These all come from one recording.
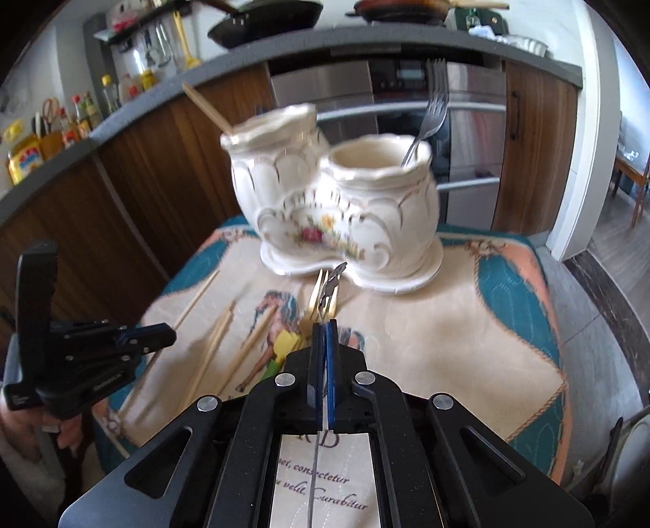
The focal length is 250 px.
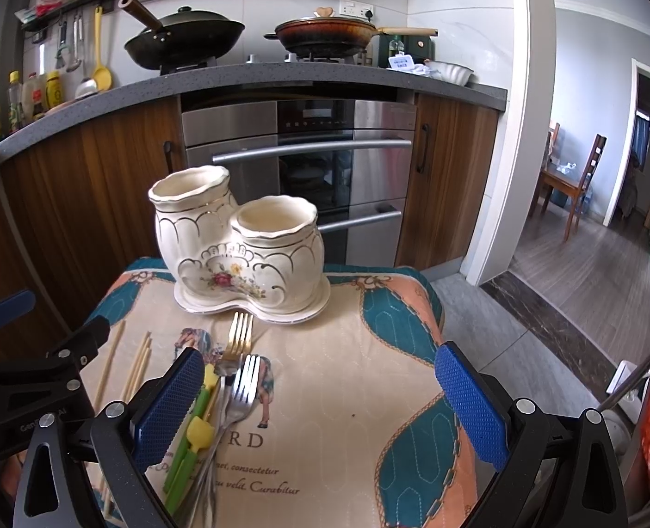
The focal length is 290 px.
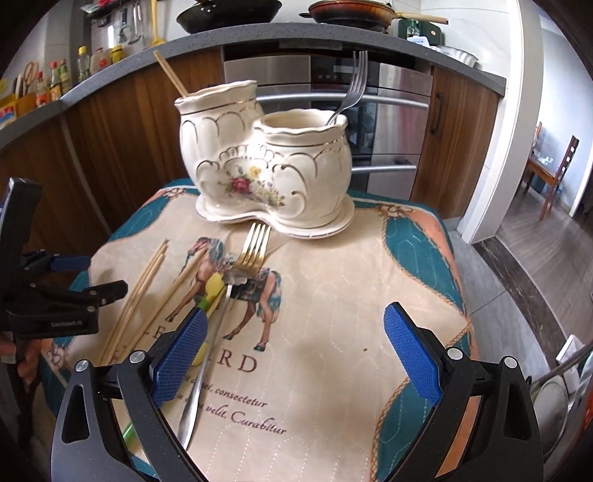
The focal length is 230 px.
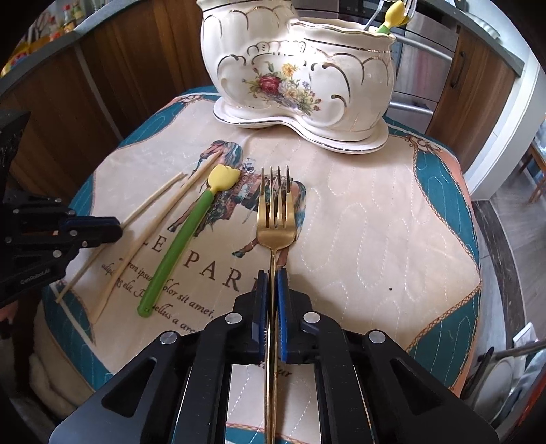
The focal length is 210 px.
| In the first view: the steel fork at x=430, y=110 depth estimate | 14.3 cm |
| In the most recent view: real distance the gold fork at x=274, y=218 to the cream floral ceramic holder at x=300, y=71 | 10.7 cm |
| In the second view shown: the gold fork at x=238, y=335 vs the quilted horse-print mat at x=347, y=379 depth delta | 3.9 cm |
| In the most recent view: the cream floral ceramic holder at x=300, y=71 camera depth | 11.6 cm |
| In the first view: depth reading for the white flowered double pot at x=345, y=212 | 16.3 cm |
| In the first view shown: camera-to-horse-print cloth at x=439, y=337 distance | 17.3 cm |
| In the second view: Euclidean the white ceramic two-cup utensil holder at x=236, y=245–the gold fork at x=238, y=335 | 9.9 cm |
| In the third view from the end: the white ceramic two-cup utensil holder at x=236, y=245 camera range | 24.7 cm |
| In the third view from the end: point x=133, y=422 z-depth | 5.9 cm |
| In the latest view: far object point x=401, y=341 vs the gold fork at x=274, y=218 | The gold fork at x=274, y=218 |
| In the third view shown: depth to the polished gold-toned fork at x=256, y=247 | 22.8 cm |
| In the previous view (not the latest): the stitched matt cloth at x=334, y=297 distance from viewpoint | 18.3 cm |
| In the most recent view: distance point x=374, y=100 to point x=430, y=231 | 10.8 cm |
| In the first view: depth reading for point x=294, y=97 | 41.1 cm |
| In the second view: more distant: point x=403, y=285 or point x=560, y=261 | Point x=560, y=261 |
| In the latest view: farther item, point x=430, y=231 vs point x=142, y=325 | Point x=430, y=231 |
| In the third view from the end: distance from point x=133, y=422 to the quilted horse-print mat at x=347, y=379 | 20.9 cm |
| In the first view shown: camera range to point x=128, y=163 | 41.9 cm |
